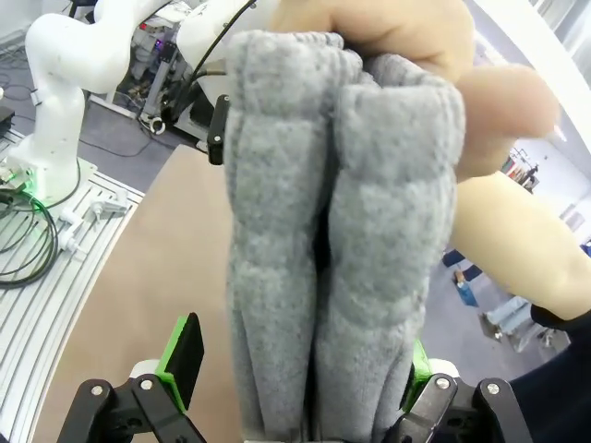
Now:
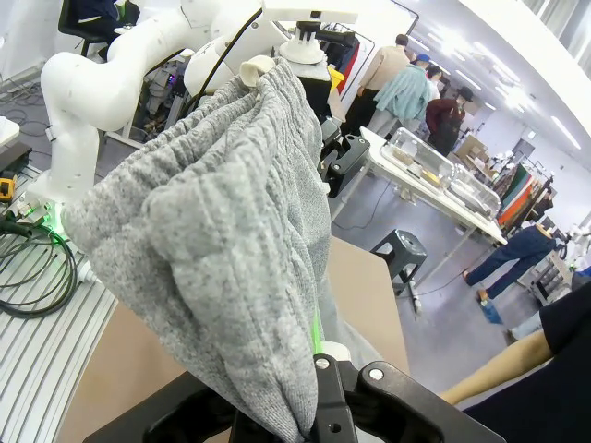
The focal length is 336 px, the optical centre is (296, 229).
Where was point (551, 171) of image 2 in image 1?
[536, 160]
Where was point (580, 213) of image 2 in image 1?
[561, 203]
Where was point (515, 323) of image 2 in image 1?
[491, 307]
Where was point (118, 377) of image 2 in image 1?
[101, 350]
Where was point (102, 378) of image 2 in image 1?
[84, 352]
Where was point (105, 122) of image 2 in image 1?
[96, 84]
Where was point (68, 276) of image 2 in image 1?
[49, 244]
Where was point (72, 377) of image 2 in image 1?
[53, 350]
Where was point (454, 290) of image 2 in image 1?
[432, 269]
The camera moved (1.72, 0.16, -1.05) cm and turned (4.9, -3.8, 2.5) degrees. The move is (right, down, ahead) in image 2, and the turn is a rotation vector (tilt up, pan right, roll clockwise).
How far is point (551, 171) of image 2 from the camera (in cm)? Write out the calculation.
In image 1: (536, 160)
Lens distortion: too large to triangulate
Depth ~ 505.0 cm
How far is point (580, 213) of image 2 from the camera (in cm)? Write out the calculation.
In image 1: (561, 203)
Lens distortion: too large to triangulate
Depth ~ 466.3 cm
